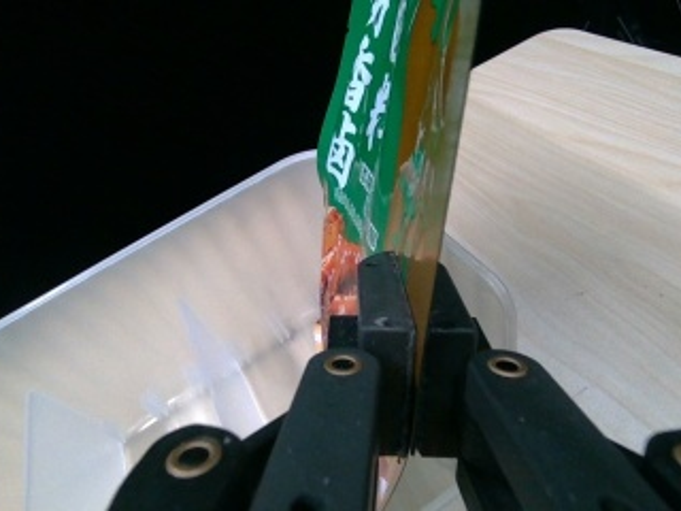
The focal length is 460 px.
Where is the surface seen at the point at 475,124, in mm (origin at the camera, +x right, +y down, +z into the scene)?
(103, -100, 349)

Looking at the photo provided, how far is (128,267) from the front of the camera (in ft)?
0.671

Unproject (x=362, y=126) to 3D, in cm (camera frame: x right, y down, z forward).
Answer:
(0.7, -4.0, 14.4)

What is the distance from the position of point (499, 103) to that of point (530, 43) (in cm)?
9.7

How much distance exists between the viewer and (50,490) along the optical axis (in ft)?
0.650

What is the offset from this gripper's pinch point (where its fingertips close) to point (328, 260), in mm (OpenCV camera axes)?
(-16, -5, 68)

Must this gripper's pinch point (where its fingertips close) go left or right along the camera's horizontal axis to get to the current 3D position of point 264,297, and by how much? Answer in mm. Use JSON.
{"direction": "left", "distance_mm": 51}

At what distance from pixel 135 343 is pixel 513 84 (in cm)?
33.5

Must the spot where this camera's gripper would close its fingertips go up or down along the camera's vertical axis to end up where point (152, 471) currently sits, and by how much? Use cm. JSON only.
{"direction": "down", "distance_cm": 1.9}

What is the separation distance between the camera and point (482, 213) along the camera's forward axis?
0.932ft

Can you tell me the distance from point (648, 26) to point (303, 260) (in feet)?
4.192

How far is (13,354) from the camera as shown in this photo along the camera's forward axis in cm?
20.0

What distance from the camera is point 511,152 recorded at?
12.40 inches

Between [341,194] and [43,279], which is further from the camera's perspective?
[43,279]

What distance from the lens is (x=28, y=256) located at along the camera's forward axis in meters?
0.765

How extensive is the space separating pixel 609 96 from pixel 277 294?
274 mm

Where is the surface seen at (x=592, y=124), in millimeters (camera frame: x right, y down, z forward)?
(172, -89, 310)

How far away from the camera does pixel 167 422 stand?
24.8 cm

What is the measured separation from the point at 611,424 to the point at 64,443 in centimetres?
24.4

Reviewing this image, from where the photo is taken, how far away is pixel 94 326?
0.691ft

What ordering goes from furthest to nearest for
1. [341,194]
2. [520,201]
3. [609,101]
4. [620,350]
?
[609,101] → [520,201] → [620,350] → [341,194]

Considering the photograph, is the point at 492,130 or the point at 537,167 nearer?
the point at 537,167

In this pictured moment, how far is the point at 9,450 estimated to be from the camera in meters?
0.219

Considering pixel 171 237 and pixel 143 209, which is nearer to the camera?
pixel 171 237

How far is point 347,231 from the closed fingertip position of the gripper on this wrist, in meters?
0.056

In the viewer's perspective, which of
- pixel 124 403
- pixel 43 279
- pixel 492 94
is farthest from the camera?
pixel 43 279

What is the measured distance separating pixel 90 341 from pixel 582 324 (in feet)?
0.750
